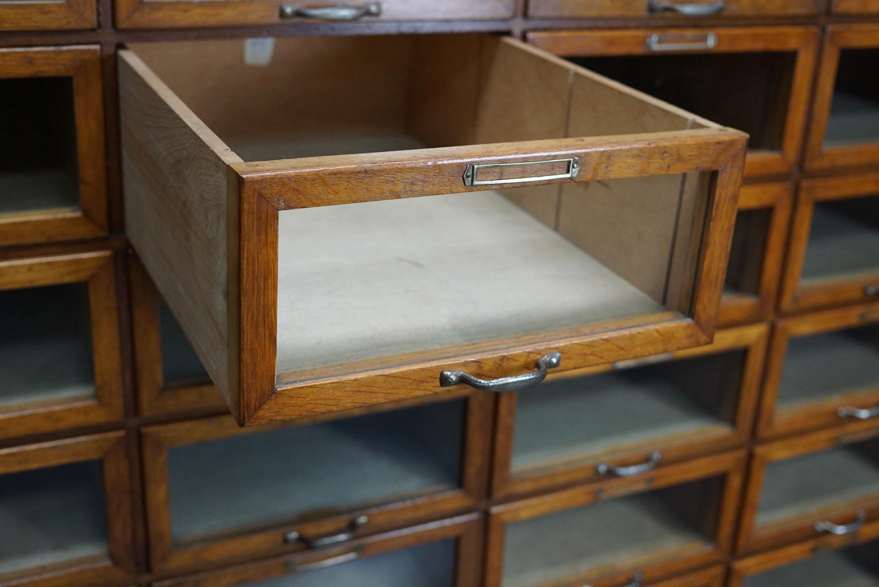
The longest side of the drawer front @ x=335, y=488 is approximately 0.40 m.
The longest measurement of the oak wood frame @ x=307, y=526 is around 0.38 m.
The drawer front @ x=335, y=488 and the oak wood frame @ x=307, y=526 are 0.06 m apart.
